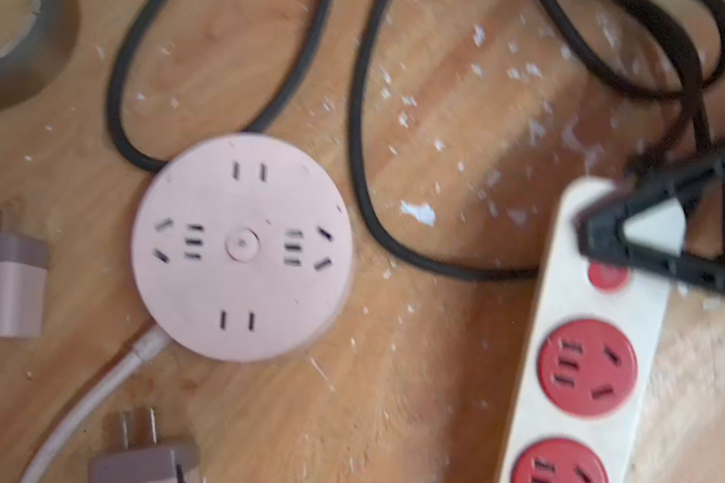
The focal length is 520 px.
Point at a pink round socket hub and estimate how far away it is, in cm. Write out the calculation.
Pixel: (239, 245)
Edge pixels: (221, 137), (262, 359)
Size in the image = sqrt((262 - 221)^2 + (359 - 137)^2) = 226 px
True size ≈ 9.8 cm
Depth = focal length * true size / size in the image = 520 * 9.8 / 226 = 22.5 cm
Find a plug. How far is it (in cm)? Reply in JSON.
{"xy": [142, 481], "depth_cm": 22.6}
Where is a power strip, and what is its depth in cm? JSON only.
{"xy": [602, 306], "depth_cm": 20.2}
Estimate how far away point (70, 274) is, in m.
0.26
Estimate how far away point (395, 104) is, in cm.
28.1
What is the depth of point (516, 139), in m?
0.28
